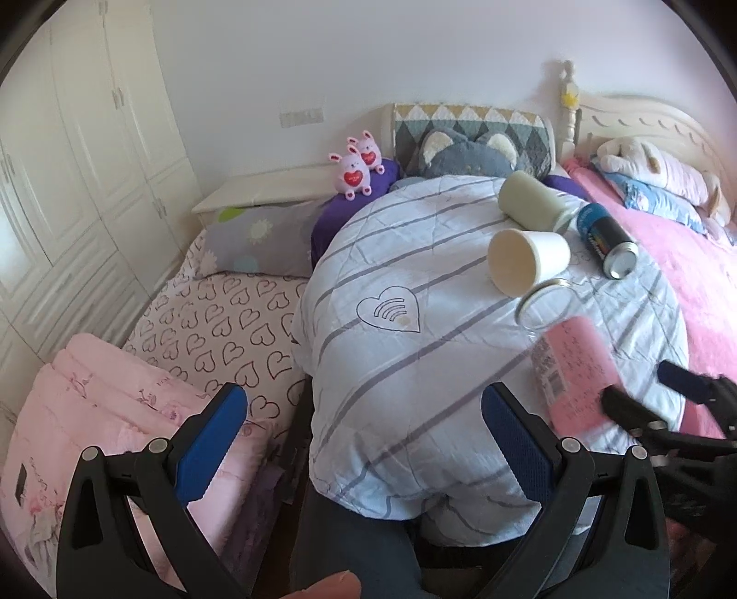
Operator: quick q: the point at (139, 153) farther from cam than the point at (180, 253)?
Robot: no
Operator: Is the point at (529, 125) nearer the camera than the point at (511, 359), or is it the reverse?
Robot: point at (511, 359)
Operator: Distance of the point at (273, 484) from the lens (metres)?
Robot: 0.507
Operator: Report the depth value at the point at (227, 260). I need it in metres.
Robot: 1.103
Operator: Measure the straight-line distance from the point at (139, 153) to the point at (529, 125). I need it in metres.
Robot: 2.055
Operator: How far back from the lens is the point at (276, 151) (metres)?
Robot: 1.404
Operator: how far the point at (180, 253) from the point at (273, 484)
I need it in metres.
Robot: 1.735
